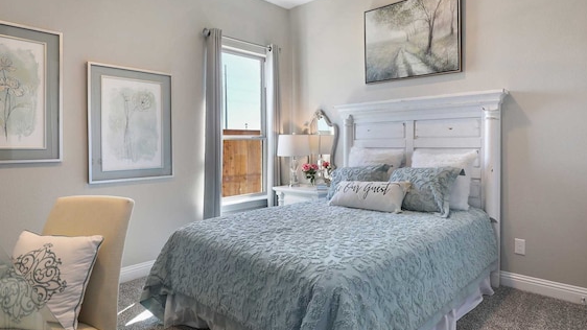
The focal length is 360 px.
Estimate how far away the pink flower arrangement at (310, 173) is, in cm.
412.9
